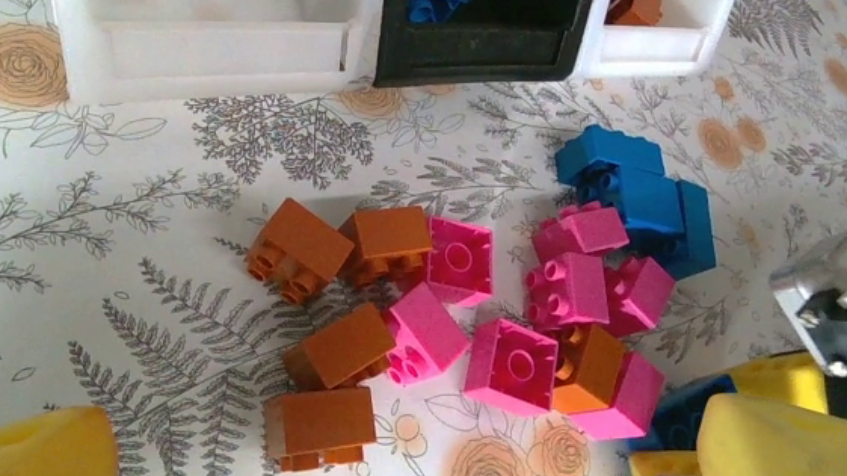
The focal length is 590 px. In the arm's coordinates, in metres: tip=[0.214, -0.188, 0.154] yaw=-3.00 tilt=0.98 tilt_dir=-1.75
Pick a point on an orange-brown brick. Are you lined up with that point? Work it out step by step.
Orange-brown brick: at (317, 426)
Where the gripper would land if it went straight down: (239, 472)
Offset right in the image ≈ 0.018 m
Offset up in the image ≈ 0.013 m
Image right, in the arm's axes = (cos(yaw), sin(yaw)) = (cos(-3.00), sin(-3.00)) = (-0.990, -0.141)
Image up, in the arm's axes = (-sin(yaw), cos(yaw)) = (0.141, -0.990)
Move = offset right · image right + offset up · image up = 0.018 · (-0.990, -0.141) + 0.013 · (0.141, -0.990) = (-0.016, -0.015) m
Goal = tip + move = (0.214, -0.188) + (-0.016, -0.015) = (0.198, -0.203) m
Length of the move = √((-0.016)² + (-0.015)²) = 0.022 m
Lined up (within 0.02 m)? 0.022 ≥ 0.02, so no
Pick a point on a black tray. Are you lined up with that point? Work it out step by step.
Black tray: at (471, 56)
Where the gripper would land if it went straight down: (239, 472)
Offset right in the image ≈ 0.083 m
Offset up in the image ≈ 0.182 m
Image right, in the arm's axes = (cos(yaw), sin(yaw)) = (cos(-3.00), sin(-3.00)) = (-0.990, -0.141)
Image up, in the arm's axes = (-sin(yaw), cos(yaw)) = (0.141, -0.990)
Move = offset right · image right + offset up · image up = 0.083 · (-0.990, -0.141) + 0.182 · (0.141, -0.990) = (-0.057, -0.192) m
Goal = tip + move = (0.214, -0.188) + (-0.057, -0.192) = (0.157, -0.380) m
Length of the move = √((-0.057)² + (-0.192)²) = 0.200 m
Lined up (within 0.02 m)? 0.200 ≥ 0.02, so no
